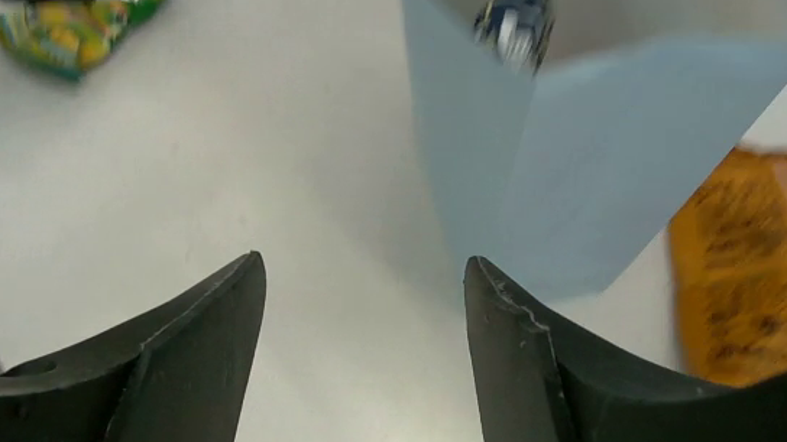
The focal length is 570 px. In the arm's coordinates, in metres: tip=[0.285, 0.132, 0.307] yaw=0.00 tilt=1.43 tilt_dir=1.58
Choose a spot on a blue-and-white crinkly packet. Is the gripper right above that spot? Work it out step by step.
Blue-and-white crinkly packet: at (515, 7)
Spot straight below the gripper: (380, 439)
Offset right in the image ~ 0.073 m
Offset up in the image ~ 0.189 m
Image right, in the arm's axes = (cos(yaw), sin(yaw)) = (cos(0.00), sin(0.00)) = (1.000, 0.000)
Image up, in the arm's axes = (-sin(yaw), cos(yaw)) = (0.000, 1.000)
Move = offset right * image right + offset up * image up = 0.073 * (1.000, 0.000) + 0.189 * (0.000, 1.000) = (0.073, 0.189) m
Goal = tip + move = (0.285, 0.132) + (0.073, 0.189) = (0.358, 0.321) m
Length of the move = sqrt(0.073**2 + 0.189**2) = 0.203 m
Lined up (within 0.02 m)? 0.203 >= 0.02, so no
